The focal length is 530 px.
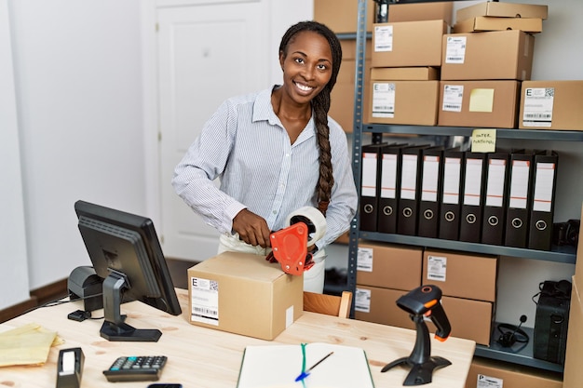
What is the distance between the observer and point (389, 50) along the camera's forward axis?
7.32ft

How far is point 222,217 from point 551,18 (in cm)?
178

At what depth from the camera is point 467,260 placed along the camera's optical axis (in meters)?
2.21

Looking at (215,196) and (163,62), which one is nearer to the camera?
(215,196)

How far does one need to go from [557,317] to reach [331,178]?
3.63ft

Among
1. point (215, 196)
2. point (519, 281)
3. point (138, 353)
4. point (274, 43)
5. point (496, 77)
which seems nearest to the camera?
point (138, 353)

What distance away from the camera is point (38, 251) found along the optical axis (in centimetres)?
332

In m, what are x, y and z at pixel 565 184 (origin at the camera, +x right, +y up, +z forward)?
(1.23, 0.04, 2.37)

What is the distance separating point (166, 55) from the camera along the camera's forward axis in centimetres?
409

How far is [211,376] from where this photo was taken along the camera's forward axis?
1.14 meters

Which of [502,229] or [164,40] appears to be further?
[164,40]

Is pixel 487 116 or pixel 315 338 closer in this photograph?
pixel 315 338

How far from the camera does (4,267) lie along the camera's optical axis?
298 cm

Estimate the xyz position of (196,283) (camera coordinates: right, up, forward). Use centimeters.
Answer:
(-25, -23, 138)

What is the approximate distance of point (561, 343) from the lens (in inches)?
81.7

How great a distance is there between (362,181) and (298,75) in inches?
34.9

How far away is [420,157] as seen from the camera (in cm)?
223

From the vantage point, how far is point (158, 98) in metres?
4.18

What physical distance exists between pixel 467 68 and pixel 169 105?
2636 millimetres

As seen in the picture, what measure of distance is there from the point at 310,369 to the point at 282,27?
2972 millimetres

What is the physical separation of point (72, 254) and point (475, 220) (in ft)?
8.73

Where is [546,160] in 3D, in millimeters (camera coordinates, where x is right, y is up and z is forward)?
(983, 129, 2037)

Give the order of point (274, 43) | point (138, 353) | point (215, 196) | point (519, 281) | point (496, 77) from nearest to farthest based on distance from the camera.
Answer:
point (138, 353)
point (215, 196)
point (496, 77)
point (519, 281)
point (274, 43)
